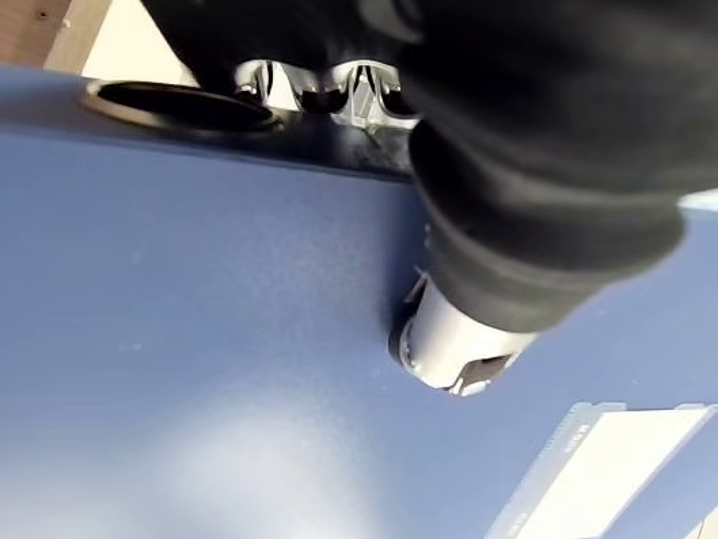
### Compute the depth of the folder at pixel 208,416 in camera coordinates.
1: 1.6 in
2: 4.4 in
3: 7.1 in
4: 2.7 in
2

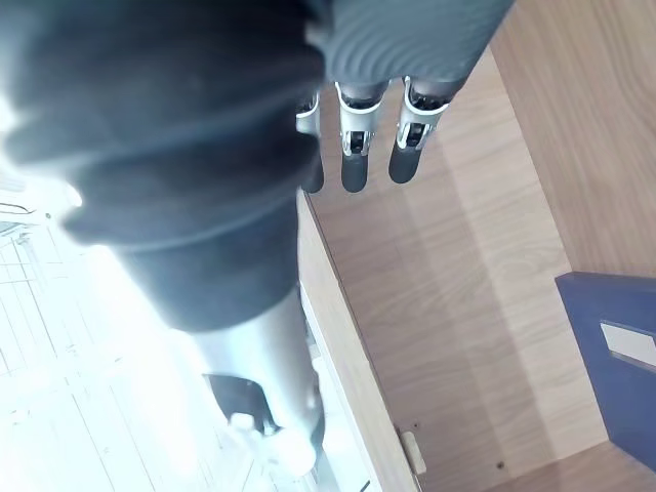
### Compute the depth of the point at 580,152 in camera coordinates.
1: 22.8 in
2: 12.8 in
2

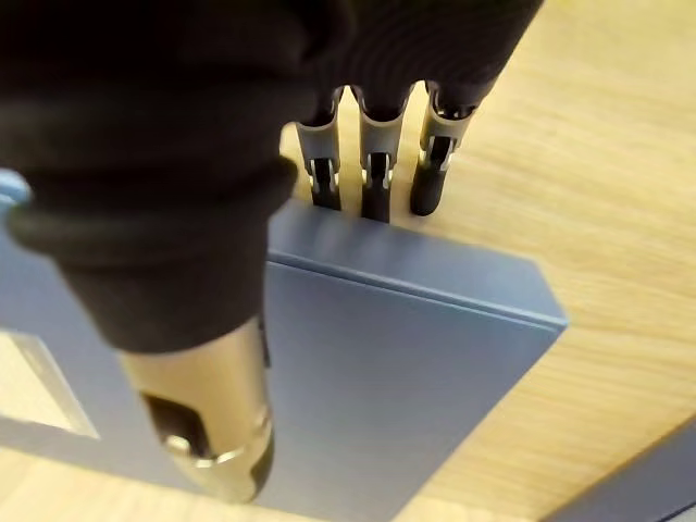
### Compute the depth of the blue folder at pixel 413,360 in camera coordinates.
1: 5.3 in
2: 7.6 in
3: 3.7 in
1

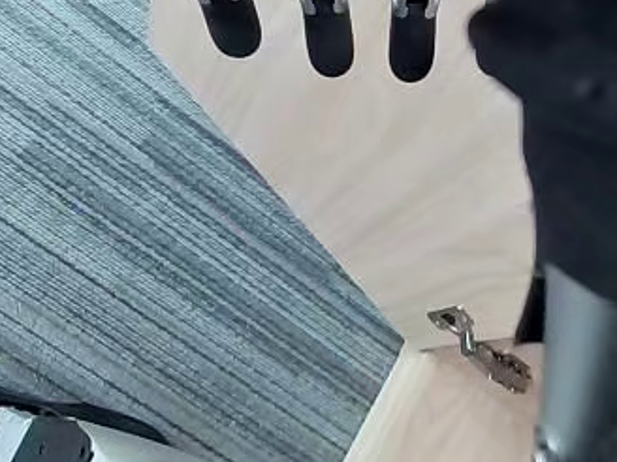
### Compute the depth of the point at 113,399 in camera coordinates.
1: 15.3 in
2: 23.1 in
2

